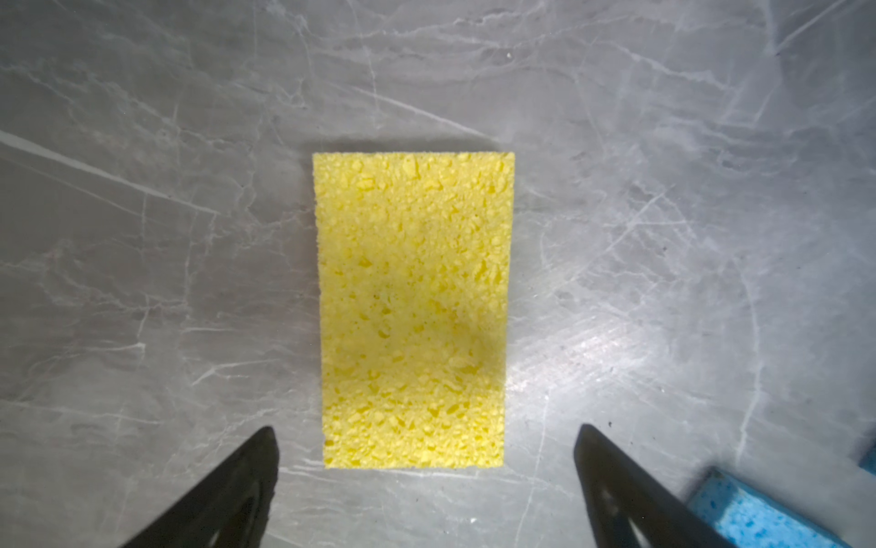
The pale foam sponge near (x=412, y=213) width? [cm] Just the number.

7

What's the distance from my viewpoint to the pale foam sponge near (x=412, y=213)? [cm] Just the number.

12

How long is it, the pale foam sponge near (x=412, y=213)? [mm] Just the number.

117

